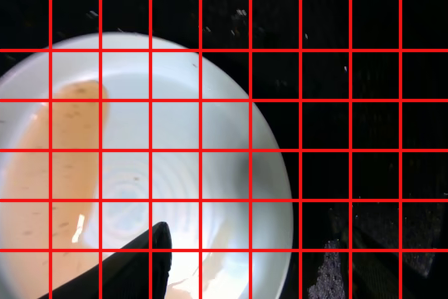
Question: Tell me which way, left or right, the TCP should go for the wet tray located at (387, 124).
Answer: Right

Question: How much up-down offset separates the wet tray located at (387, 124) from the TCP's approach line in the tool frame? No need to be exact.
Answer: 1 inch up

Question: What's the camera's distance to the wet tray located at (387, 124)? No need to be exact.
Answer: About 6 inches

